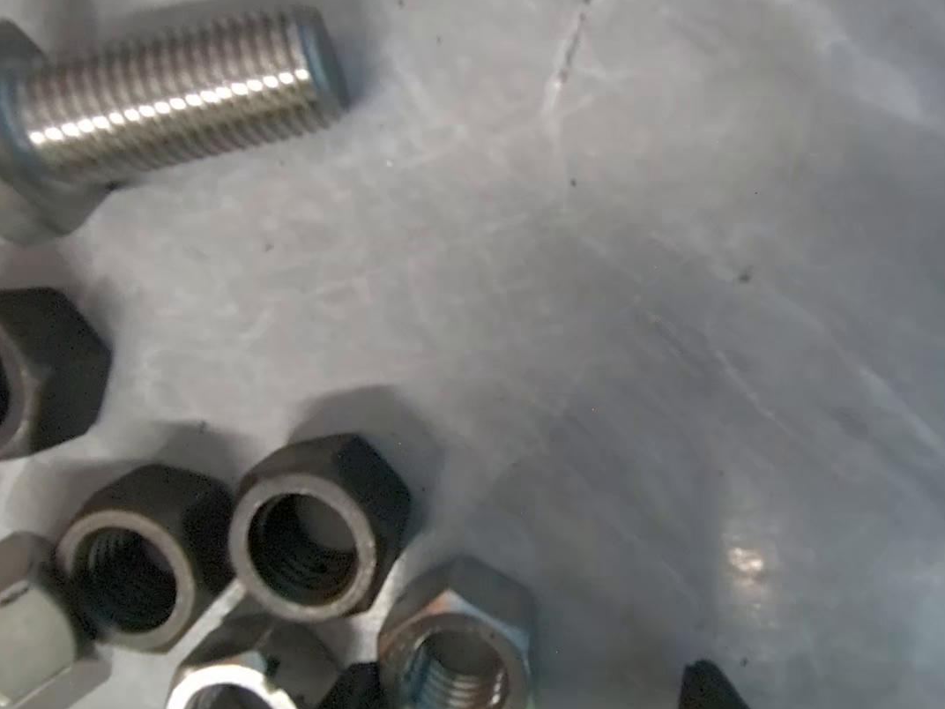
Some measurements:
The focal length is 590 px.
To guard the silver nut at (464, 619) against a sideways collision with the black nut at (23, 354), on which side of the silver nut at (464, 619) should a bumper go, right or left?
Left.
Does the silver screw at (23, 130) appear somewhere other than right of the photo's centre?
Yes.
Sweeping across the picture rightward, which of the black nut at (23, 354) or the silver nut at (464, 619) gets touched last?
The silver nut.
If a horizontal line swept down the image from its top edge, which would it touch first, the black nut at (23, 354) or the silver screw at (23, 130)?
The silver screw.
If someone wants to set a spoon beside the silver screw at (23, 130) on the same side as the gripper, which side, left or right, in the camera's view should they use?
Right.
